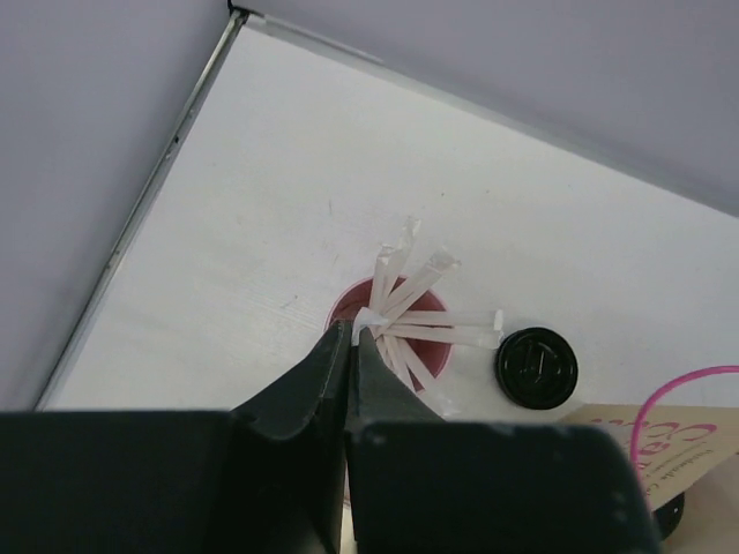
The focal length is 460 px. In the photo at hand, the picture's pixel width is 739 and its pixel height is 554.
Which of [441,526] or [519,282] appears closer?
[441,526]

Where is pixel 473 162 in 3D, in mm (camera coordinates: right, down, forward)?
(137, -154, 582)

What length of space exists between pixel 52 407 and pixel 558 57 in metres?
0.67

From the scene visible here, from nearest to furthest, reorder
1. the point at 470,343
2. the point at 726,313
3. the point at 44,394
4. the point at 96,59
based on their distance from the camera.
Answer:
the point at 470,343 < the point at 96,59 < the point at 44,394 < the point at 726,313

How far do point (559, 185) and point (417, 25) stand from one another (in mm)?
266

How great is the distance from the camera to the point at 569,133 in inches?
23.73

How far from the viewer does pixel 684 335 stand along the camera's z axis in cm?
56.2

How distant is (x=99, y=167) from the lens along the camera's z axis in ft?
1.57

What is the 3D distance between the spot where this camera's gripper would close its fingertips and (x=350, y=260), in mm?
392

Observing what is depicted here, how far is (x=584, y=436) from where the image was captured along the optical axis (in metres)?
0.03

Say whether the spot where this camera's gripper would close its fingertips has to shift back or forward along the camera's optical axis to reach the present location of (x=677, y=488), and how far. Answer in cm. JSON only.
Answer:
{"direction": "forward", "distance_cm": 11.5}

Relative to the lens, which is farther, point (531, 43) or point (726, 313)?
point (726, 313)

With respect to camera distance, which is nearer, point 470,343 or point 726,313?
point 470,343

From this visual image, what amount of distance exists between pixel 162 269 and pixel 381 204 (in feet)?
0.88

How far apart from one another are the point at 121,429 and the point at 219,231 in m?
0.53

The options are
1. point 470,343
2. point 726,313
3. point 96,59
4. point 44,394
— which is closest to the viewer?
point 470,343

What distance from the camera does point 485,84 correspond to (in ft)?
1.91

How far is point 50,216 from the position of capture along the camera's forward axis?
435mm

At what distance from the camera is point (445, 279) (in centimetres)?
54.5

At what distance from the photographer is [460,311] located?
539 mm

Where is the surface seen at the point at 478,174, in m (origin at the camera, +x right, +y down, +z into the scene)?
(0.142, -0.137, 0.579)

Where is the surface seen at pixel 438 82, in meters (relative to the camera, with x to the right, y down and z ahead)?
(0.095, -0.266, 0.601)

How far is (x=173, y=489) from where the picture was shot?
30mm

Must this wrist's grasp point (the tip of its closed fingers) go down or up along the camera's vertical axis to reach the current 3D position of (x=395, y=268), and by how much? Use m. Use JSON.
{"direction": "up", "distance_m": 0.028}

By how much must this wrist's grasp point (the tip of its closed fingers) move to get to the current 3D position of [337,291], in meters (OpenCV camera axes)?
(-0.029, -0.006, 0.381)

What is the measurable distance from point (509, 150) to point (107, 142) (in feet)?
1.56

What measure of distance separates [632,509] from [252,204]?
547mm
